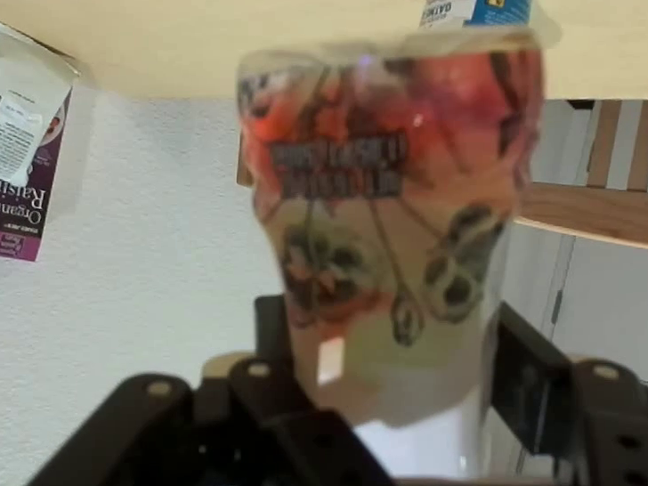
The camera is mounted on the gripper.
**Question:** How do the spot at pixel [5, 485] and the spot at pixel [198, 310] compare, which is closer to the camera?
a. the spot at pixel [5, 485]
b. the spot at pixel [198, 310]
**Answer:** a

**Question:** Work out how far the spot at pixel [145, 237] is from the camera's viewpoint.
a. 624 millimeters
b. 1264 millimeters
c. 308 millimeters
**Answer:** b

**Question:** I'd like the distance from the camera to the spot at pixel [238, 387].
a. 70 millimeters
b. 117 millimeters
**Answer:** b

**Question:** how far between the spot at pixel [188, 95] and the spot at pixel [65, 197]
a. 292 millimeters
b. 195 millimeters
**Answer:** a

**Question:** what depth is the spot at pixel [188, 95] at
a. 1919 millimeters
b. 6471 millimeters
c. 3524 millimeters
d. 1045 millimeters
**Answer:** d

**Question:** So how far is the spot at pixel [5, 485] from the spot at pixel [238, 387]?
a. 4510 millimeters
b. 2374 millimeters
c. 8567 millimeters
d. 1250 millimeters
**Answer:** d

